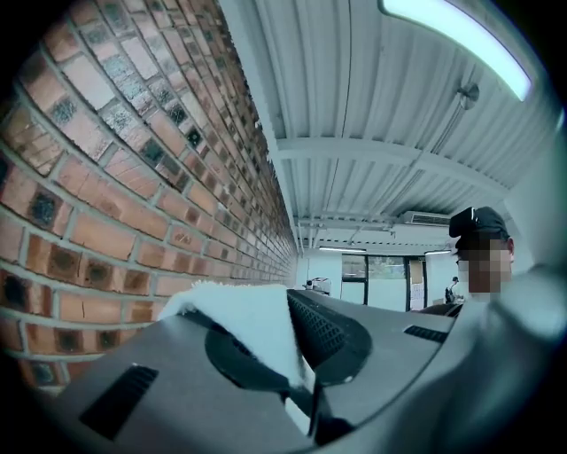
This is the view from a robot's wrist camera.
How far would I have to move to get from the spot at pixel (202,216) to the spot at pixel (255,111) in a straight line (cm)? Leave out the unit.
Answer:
66.1
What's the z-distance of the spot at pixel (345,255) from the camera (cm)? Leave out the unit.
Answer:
410.2
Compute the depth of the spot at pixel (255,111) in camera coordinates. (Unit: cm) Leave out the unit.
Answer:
59.7
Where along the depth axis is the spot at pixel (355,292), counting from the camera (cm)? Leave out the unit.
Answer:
368.7
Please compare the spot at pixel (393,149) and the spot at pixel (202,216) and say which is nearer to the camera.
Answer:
spot at pixel (202,216)
